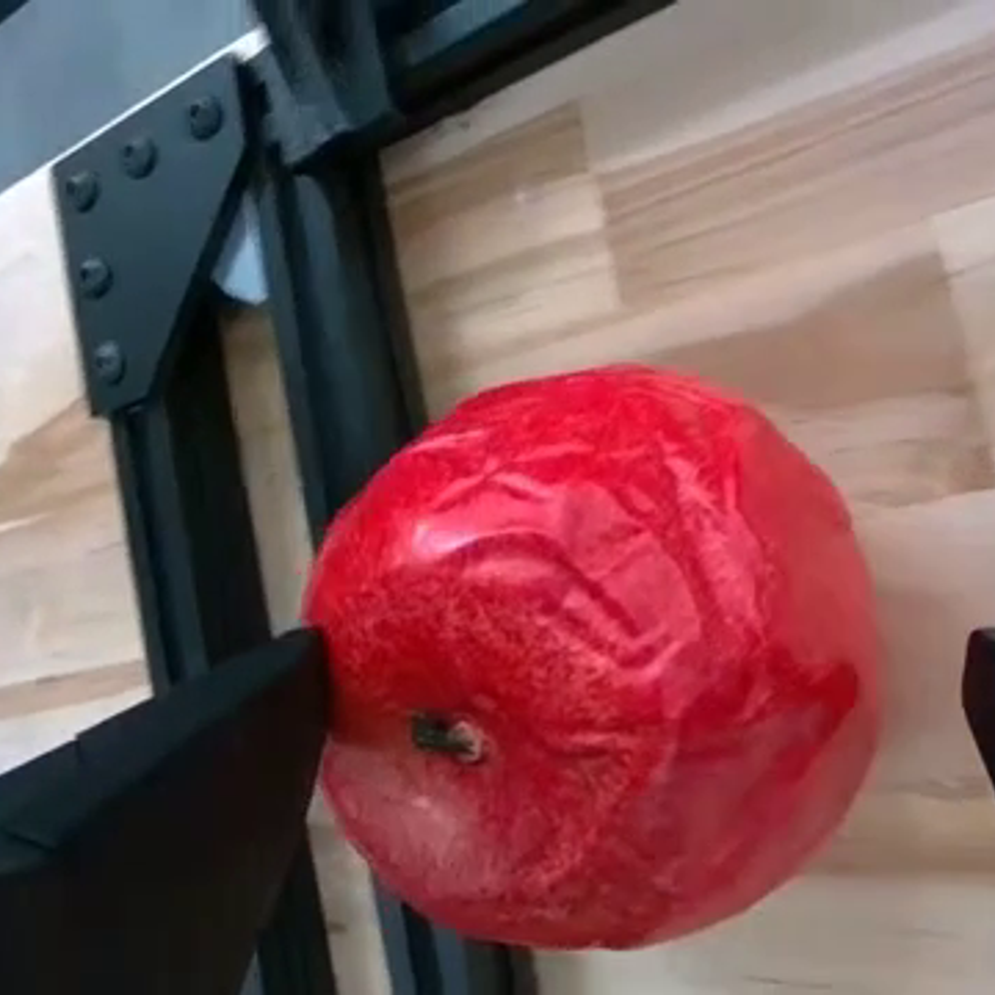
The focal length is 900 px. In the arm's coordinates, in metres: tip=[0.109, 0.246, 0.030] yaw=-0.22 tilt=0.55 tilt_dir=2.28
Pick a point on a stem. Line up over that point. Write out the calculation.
Stem: pixel (421, 736)
Spot straight below the gripper: (657, 662)
Offset right in the picture ≈ -0.022 m
Offset up in the picture ≈ -0.007 m
Picture right, in the arm's axes = (cos(yaw), sin(yaw)) = (cos(-0.22), sin(-0.22)) = (0.976, -0.218)
Picture up, in the arm's axes = (-sin(yaw), cos(yaw)) = (0.218, 0.976)
Move = offset right · picture right + offset up · picture up = -0.022 · (0.976, -0.218) + (-0.007) · (0.218, 0.976) = (-0.023, -0.002) m
Goal = tip + move = (0.109, 0.246) + (-0.023, -0.002) = (0.086, 0.244) m
Distance to move = √((-0.023)² + (-0.002)²) = 0.023 m
Lined up before the move (within 0.02 m)? 0.023 ≥ 0.02, so no
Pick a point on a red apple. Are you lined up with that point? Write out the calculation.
Red apple: pixel (595, 648)
Spot straight below the gripper: (657, 662)
Offset right in the picture ≈ 0.000 m
Offset up in the picture ≈ 0.005 m
Picture right, in the arm's axes = (cos(yaw), sin(yaw)) = (cos(-0.22), sin(-0.22)) = (0.976, -0.218)
Picture up, in the arm's axes = (-sin(yaw), cos(yaw)) = (0.218, 0.976)
Move = offset right · picture right + offset up · picture up = 0.000 · (0.976, -0.218) + 0.005 · (0.218, 0.976) = (0.001, 0.005) m
Goal = tip + move = (0.109, 0.246) + (0.001, 0.005) = (0.110, 0.251) m
Distance to move = √(0.001² + 0.005²) = 0.005 m
Lined up (within 0.02 m)? 0.005 < 0.02, so yes
